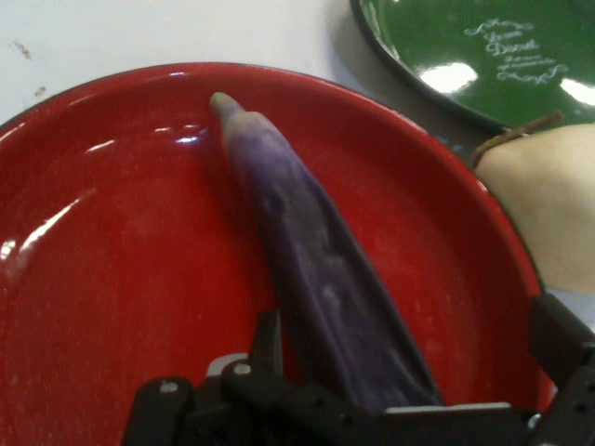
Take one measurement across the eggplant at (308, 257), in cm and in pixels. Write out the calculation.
True span ~ 3.6 cm
Opposite edges: (272, 276), (353, 235)
Span in the image = sqrt((353 - 272)**2 + (276 - 235)**2) = 91 px
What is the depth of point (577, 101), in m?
0.35
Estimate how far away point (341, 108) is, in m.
0.28
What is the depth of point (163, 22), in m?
0.34
